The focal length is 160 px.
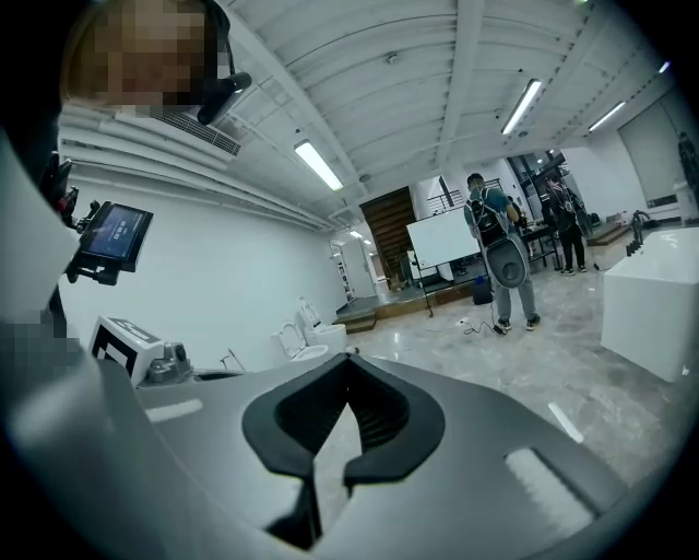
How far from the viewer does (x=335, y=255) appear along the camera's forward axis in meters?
5.07

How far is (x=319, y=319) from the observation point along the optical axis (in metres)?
2.70

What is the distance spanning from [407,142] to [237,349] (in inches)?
149.67

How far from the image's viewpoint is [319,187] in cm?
287.3

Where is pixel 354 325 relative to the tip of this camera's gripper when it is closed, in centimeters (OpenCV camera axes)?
(9.2, 102.5, 324.3)

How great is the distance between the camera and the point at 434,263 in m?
2.79

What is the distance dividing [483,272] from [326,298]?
3.59m

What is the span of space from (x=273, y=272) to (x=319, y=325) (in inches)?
44.86

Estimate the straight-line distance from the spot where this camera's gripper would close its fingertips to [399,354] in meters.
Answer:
2.08

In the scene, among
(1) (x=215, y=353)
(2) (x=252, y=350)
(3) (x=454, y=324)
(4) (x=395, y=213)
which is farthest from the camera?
(4) (x=395, y=213)

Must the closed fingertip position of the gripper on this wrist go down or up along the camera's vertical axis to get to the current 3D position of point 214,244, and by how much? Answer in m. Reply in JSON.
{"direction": "up", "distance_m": 0.413}

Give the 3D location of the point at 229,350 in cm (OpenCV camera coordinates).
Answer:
(-130.1, 82.9, 145.1)

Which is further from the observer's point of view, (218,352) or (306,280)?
(306,280)

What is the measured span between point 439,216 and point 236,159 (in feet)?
10.80

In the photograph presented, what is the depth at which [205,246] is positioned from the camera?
1.55m

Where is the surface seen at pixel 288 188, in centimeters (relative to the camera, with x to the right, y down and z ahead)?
(-108.2, -149.9, 261.1)

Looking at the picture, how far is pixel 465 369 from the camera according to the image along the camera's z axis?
116.1cm

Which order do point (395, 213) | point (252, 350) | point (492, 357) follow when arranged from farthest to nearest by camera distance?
point (395, 213)
point (252, 350)
point (492, 357)

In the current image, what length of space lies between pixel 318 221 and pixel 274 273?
5.533ft

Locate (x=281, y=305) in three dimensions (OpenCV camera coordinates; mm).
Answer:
(-1099, 506, 2476)

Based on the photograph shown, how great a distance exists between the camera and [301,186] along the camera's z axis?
8.791ft

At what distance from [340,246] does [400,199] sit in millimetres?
2353

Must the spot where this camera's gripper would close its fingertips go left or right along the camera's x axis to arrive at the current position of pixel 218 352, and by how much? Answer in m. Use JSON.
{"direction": "left", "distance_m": 1.383}

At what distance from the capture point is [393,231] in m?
4.73

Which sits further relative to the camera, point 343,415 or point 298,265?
point 298,265

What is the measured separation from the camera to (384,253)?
5.35 metres
